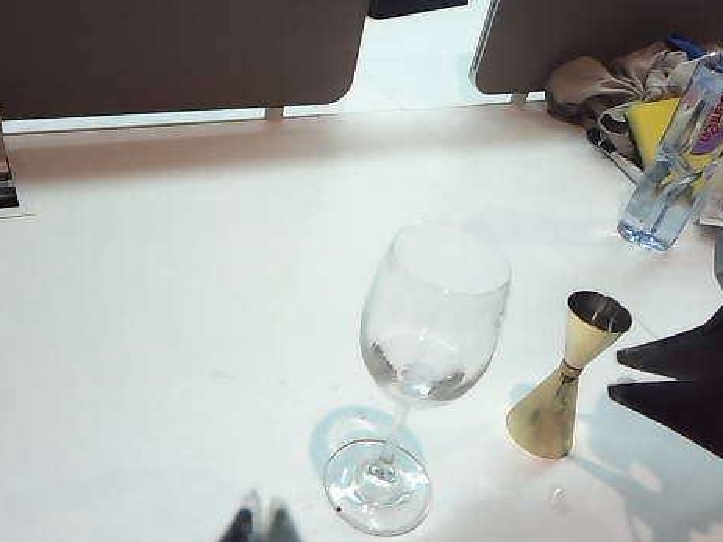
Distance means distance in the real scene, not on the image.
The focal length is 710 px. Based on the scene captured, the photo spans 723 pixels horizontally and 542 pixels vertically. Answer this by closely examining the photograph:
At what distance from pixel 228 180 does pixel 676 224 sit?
0.497m

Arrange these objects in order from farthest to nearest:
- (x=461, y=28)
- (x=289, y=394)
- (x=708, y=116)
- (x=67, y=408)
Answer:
(x=461, y=28)
(x=708, y=116)
(x=289, y=394)
(x=67, y=408)

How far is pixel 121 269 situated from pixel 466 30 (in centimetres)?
94.0

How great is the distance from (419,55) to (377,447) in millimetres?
829

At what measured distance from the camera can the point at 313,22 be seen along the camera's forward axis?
82.9cm

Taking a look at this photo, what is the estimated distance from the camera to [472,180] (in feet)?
2.879

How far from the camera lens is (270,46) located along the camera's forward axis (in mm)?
823

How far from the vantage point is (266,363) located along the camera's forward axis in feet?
1.864

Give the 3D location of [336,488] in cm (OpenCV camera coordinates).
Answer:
(-1.7, 14.8, 48.7)

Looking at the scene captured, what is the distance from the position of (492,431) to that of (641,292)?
0.286 metres

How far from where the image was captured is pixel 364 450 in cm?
51.5

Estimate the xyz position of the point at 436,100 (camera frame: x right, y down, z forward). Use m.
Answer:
(0.111, -0.252, 1.047)

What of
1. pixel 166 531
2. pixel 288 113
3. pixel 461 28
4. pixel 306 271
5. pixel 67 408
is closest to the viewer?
pixel 166 531

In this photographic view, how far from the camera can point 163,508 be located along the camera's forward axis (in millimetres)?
452

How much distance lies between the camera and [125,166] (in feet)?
2.474

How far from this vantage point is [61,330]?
1.813 feet

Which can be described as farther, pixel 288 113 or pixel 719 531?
pixel 288 113

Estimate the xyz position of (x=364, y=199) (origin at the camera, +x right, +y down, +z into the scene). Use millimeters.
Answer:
(3, -81, 793)

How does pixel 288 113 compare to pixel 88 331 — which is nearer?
pixel 88 331

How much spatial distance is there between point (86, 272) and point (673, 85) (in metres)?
0.797

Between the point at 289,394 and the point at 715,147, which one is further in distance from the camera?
the point at 715,147

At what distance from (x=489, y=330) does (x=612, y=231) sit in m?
0.520

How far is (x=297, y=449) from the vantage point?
0.509 meters
